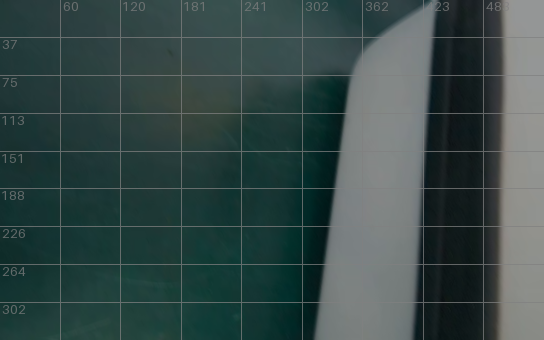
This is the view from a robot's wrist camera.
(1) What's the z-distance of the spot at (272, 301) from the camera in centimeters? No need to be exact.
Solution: I'd say 20 cm.
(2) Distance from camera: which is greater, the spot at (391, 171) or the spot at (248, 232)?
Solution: That would be the spot at (248, 232).
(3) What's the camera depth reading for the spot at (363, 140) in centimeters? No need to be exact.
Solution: About 19 cm.
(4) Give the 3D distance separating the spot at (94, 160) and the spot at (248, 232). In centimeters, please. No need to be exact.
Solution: My estimate is 8 cm.
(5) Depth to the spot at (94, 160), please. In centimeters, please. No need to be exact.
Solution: About 17 cm.
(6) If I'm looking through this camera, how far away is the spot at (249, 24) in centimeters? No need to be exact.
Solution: I'd estimate 22 cm.
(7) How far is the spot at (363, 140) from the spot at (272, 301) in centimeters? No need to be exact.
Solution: The distance is about 10 cm.
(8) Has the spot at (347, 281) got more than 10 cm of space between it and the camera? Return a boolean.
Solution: true
